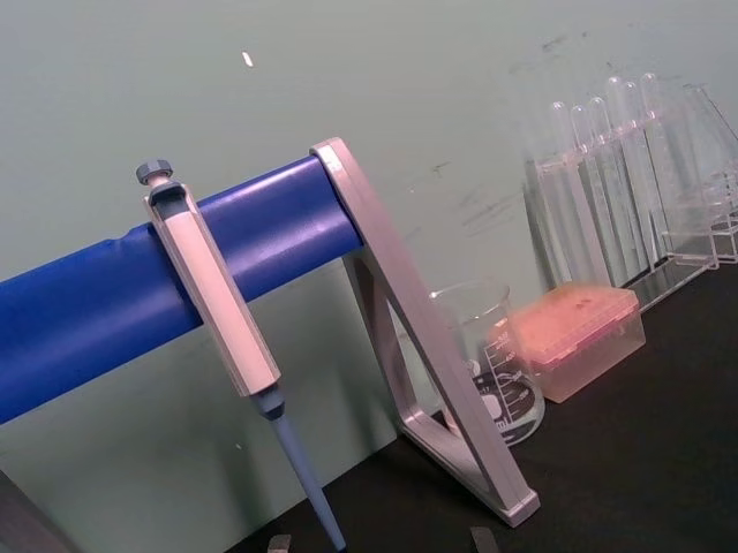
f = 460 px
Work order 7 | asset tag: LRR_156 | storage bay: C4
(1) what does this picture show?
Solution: It shows a pipette hanging on a blue bar stand, with some lab glassware and a plastic box on a black surface behind it.
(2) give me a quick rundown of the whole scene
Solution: A pipette hangs on a blue horizontal bar held up by a grey frame, on a black surface against a pale grey-green wall. Behind the frame are a glass beaker and a clear box with a pink lid, with a rack of glass test tubes further right. The view is tilted, and two gripper tips just show at the bottom edge.
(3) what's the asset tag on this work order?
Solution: LRR_156
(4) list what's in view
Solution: A pipette, a blue bar on a grey stand, a glass beaker, a pink-lidded plastic box and test tubes in a rack.
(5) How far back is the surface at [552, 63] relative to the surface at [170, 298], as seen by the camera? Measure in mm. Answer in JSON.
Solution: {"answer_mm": 254}
